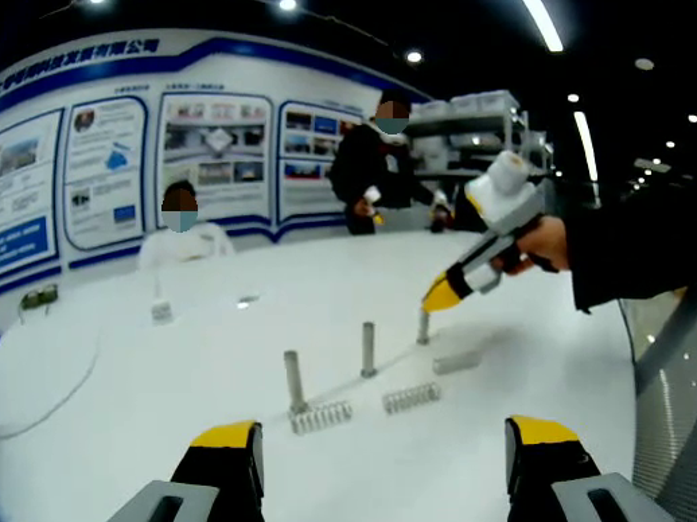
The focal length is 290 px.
### Checking: how far is the pins located at (369, 347) from my camera right now? Roughly is fine. Reply in plain English.
From the viewpoint of this photo, the pins located at (369, 347) is 27 centimeters away.

### What's the distance from my viewpoint to the surface at (137, 257)? Roughly is fine. Reply in plain English.
The surface at (137, 257) lies at roughly 169 centimeters from the camera.

### Nearer to camera: the surface at (432, 117), or the surface at (342, 217)? Reply in plain English.
Of the surface at (432, 117) and the surface at (342, 217), the lower depth value goes to the surface at (432, 117).

